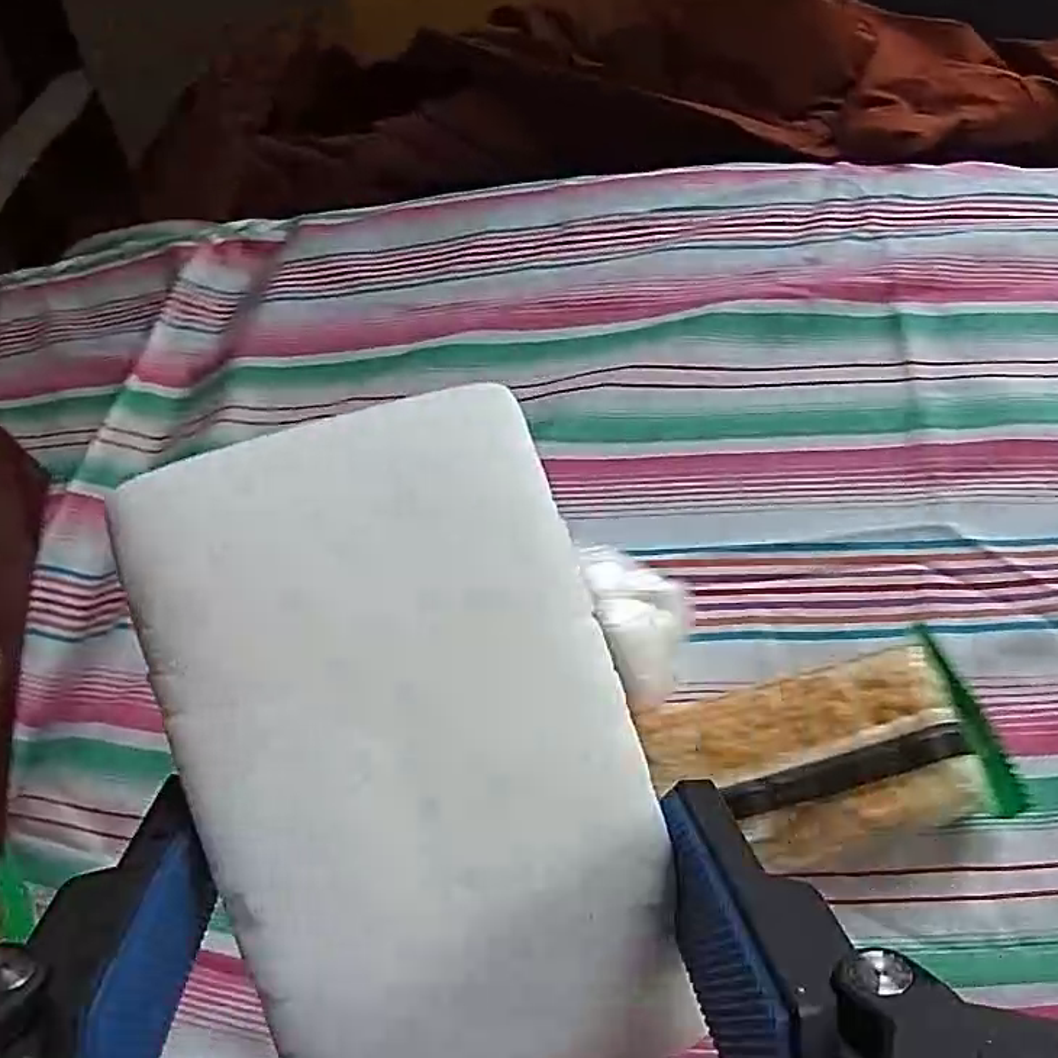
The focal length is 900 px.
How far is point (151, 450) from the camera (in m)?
0.41
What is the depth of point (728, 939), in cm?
9.3
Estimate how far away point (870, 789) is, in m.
0.20
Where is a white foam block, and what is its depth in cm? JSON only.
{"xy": [405, 738], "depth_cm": 11.9}
